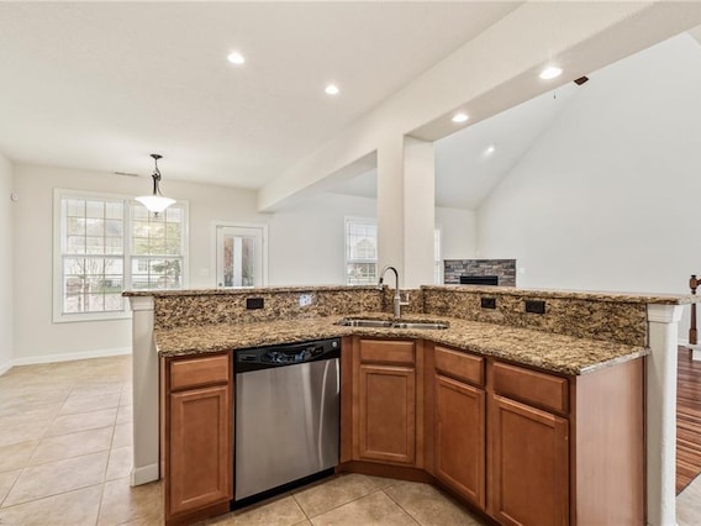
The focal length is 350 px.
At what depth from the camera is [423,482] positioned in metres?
2.09

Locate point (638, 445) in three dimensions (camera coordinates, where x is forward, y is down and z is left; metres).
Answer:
(1.56, 0.82, -1.30)

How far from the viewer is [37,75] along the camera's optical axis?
8.53 ft

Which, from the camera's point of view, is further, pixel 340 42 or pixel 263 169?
pixel 263 169

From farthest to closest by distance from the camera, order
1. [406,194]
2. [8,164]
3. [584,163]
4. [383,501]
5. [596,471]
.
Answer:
[584,163] > [8,164] > [406,194] > [383,501] > [596,471]

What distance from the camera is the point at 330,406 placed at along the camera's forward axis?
2.07 m

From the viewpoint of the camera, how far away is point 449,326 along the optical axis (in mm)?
2247

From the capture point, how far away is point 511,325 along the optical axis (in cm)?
216

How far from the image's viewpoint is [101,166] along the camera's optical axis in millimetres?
4872

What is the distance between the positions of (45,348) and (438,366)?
18.3 feet

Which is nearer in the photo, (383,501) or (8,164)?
(383,501)

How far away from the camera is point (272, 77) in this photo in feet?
8.78

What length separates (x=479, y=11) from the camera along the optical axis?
1.98 meters

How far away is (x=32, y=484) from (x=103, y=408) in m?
1.22

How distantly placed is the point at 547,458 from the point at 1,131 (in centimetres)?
539

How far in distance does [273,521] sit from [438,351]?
121cm

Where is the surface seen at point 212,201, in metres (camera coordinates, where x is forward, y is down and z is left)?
(5.94, -1.03, 2.33)

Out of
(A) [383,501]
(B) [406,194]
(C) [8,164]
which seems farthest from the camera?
(C) [8,164]

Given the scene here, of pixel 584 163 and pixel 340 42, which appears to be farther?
pixel 584 163

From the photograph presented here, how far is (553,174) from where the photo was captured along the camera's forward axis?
6.63 meters

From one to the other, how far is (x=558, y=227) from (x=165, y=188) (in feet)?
22.9

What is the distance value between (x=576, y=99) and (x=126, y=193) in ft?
25.0

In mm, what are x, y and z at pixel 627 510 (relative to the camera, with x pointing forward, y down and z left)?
(1517, 1084, -1215)
